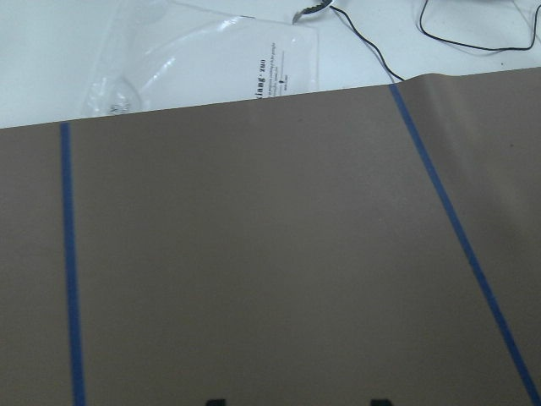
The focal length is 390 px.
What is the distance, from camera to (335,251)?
0.405m

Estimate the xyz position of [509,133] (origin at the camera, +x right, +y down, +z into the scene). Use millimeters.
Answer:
(300, -91, 494)

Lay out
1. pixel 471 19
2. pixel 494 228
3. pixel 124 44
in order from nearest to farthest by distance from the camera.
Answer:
1. pixel 494 228
2. pixel 124 44
3. pixel 471 19

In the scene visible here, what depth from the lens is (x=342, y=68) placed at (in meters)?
0.653

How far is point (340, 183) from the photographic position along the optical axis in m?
0.439

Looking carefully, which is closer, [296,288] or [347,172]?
[296,288]

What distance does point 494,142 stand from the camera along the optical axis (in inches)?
19.09

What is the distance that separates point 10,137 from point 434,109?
1.628 feet

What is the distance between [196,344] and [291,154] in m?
0.226

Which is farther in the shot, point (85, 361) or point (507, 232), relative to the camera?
point (507, 232)

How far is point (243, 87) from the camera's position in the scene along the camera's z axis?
1.995ft

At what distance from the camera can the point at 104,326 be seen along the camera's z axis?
1.160 ft

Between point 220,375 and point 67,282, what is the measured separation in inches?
6.53

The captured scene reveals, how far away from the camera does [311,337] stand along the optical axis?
14.44 inches

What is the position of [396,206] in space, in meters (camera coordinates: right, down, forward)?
(0.138, 0.002, 0.434)

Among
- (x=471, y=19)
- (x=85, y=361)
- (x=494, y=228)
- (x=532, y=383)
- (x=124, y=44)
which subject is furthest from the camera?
(x=471, y=19)

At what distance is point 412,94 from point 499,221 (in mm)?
187

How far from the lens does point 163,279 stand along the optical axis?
376 millimetres

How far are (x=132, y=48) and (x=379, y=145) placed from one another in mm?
415

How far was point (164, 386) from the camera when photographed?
338mm

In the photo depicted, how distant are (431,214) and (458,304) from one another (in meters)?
0.099

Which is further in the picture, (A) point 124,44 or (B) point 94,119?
(A) point 124,44

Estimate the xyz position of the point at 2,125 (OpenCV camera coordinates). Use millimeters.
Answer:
(-366, -109, 535)
